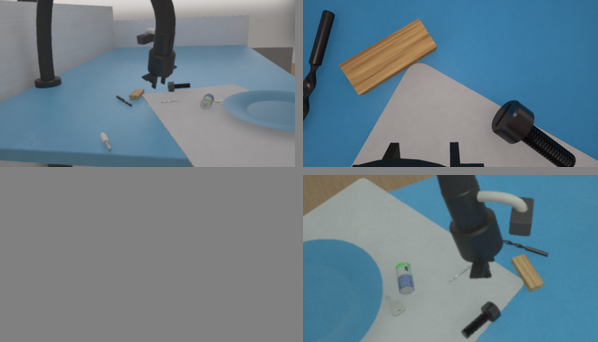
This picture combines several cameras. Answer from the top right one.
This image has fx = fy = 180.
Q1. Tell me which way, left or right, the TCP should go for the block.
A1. left

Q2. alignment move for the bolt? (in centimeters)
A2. right by 6.3; up by 0.8

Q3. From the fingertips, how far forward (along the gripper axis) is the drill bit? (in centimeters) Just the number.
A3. 3.8

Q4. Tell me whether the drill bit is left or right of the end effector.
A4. left

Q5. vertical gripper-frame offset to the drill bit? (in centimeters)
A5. up by 5.2

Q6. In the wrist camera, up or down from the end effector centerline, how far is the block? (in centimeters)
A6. up by 5.2

